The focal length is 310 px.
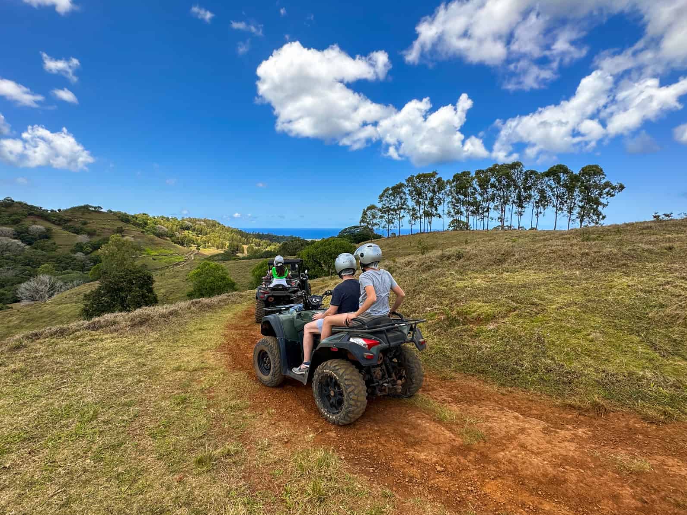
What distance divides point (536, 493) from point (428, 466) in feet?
3.50

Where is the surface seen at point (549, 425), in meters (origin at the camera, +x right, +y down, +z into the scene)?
(2.91, 2.43, 4.66)

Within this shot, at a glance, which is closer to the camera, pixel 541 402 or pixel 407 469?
pixel 407 469

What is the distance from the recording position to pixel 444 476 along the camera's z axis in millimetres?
3566

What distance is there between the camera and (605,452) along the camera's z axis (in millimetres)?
4030

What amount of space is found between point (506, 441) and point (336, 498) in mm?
2457

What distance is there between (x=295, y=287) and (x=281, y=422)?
6288mm

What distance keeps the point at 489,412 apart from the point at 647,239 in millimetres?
14320

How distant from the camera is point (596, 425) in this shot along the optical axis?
15.3 ft

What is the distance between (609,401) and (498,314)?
318cm

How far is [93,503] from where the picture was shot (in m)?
2.85

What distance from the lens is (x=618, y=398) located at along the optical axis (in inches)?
206

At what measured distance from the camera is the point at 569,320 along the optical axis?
7417 mm

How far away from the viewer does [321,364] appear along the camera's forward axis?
4558 millimetres

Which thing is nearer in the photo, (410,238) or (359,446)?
(359,446)

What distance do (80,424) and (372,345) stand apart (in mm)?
4359

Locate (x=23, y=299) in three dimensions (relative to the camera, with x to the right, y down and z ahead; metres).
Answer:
(-68.50, 9.09, 59.78)

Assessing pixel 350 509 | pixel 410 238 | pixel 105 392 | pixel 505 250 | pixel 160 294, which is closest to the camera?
pixel 350 509

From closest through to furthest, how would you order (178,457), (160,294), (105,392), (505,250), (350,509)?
(350,509), (178,457), (105,392), (505,250), (160,294)

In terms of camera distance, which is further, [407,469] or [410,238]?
[410,238]

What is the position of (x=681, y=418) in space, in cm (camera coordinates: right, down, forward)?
(469, 228, 473)

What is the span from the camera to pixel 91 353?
6.80 meters

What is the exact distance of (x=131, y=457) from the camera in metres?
3.55
